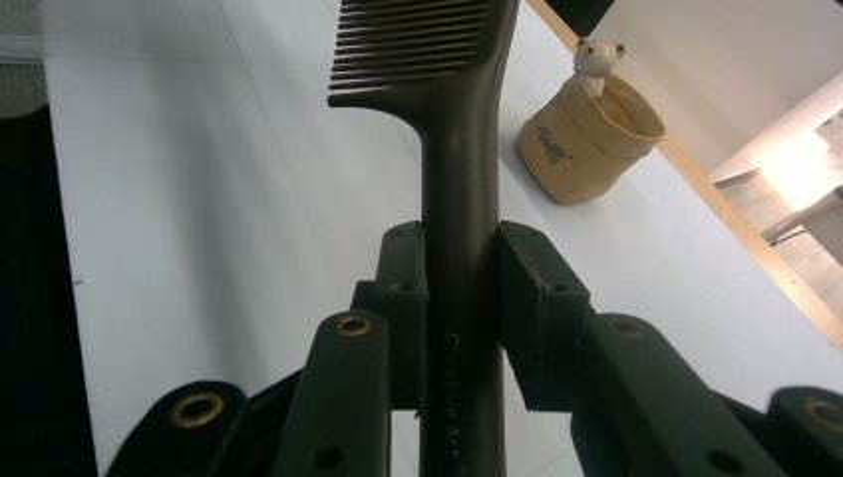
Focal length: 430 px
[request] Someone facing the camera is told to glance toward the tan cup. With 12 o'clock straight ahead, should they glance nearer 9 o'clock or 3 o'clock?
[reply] 9 o'clock
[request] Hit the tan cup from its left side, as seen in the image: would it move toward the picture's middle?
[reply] no
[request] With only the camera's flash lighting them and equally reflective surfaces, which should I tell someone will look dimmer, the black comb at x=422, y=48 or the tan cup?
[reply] the tan cup
